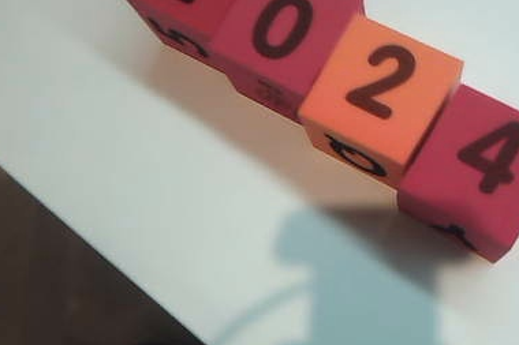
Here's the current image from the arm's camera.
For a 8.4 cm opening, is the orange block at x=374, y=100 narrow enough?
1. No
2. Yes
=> 2
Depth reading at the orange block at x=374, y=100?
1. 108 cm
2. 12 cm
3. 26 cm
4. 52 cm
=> 3
